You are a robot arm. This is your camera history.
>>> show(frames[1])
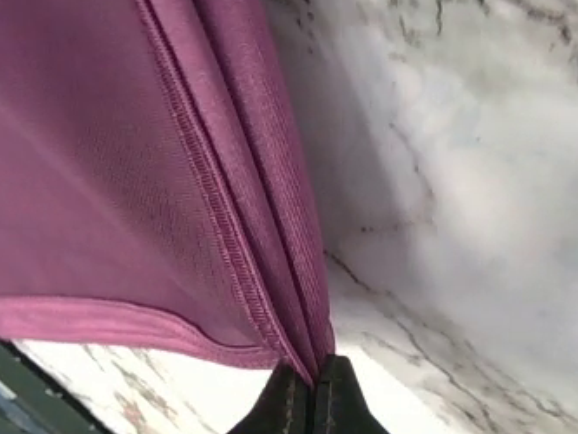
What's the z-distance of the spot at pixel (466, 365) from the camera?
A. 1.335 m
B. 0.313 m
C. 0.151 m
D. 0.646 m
C
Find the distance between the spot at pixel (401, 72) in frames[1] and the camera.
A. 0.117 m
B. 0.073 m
A
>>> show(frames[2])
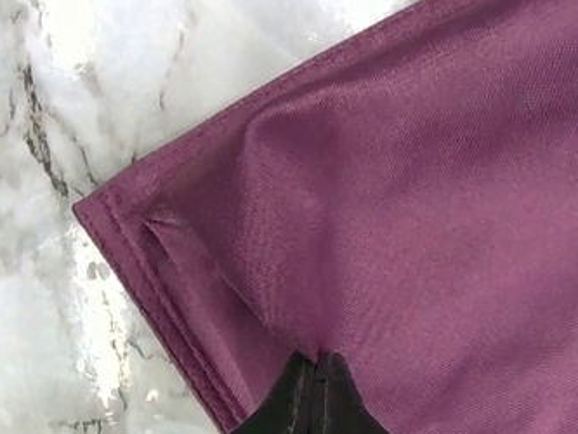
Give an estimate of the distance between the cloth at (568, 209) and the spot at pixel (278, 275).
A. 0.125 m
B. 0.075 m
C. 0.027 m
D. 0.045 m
B
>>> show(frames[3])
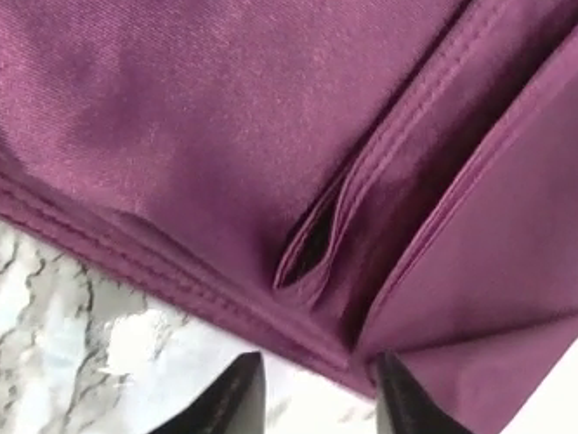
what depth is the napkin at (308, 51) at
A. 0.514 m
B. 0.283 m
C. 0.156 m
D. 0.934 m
C
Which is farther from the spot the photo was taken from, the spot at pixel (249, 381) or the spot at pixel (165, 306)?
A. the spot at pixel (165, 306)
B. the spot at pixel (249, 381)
A
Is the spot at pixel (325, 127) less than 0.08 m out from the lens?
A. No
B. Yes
A
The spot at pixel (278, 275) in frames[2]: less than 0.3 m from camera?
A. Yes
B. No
A
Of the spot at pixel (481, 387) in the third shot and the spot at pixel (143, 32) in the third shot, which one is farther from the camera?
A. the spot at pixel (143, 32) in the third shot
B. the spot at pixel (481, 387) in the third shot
B
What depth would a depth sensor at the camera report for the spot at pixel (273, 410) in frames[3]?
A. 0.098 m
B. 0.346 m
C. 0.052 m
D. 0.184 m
D
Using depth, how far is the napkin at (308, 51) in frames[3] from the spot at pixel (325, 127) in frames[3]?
0.018 m
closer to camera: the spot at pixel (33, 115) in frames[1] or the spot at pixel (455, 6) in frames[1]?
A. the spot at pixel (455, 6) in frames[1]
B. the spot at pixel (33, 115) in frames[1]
A
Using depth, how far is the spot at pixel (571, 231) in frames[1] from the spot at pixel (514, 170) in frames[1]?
0.015 m
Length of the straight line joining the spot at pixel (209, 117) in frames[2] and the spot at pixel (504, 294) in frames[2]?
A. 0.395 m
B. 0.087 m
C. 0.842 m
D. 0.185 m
B
